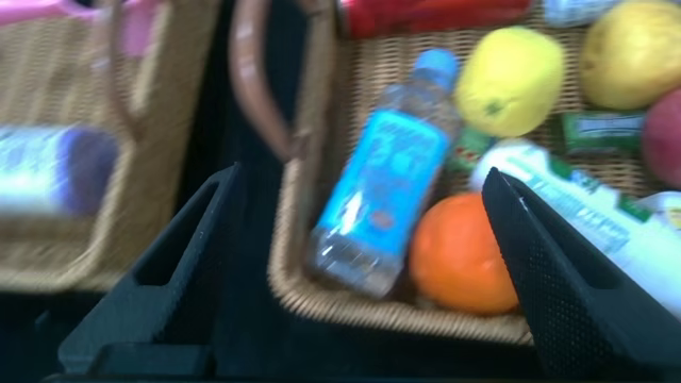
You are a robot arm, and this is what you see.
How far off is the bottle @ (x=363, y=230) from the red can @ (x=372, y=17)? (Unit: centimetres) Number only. 17.1
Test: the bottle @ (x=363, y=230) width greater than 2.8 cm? yes
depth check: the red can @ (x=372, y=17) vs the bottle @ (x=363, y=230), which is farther red can
